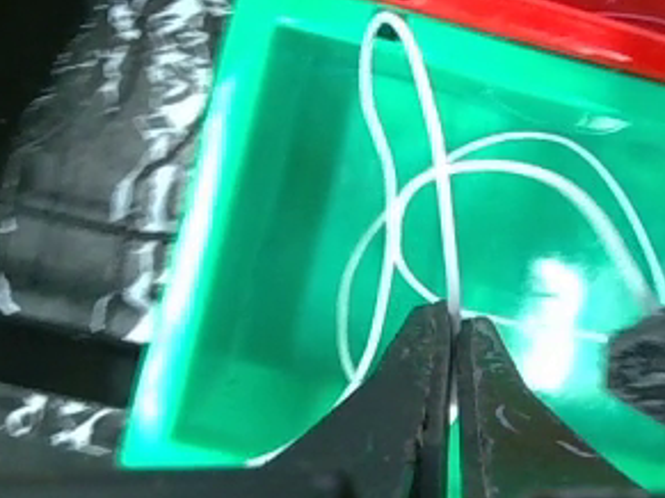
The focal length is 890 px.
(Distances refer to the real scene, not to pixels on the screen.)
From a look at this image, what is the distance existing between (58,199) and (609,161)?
173mm

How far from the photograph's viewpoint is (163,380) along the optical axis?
213 mm

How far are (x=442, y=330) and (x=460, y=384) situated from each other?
2.2 centimetres

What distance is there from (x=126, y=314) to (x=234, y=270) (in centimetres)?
7.0

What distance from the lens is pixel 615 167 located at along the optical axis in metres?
0.271

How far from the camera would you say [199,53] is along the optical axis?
283mm

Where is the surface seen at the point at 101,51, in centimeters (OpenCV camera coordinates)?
(-7.0, -6.1, 28.6)

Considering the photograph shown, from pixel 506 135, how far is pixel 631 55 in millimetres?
79

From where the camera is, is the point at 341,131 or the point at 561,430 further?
the point at 341,131

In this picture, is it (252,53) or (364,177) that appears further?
(364,177)

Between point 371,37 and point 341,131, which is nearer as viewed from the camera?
point 371,37

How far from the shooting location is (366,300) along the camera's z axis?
0.932 ft

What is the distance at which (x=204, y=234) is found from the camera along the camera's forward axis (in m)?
0.208

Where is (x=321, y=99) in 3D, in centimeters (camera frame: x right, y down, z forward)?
(-0.3, -4.6, 27.7)

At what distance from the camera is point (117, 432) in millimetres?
301

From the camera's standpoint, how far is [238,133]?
205 millimetres

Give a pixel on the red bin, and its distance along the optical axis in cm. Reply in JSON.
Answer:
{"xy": [538, 10], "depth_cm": 19.5}

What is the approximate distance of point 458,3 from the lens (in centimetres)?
19.6
